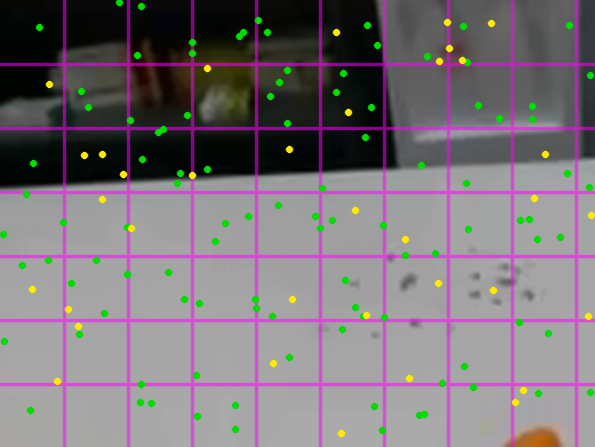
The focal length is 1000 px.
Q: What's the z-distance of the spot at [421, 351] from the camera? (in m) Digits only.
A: 0.49
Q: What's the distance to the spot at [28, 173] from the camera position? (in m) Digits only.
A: 2.00
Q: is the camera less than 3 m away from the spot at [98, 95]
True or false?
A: True.
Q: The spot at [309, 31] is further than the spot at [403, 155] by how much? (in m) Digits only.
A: 0.27
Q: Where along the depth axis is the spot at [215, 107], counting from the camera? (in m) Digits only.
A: 1.77
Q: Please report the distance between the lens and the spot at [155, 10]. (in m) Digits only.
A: 1.98
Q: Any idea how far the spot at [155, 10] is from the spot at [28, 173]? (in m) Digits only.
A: 0.39
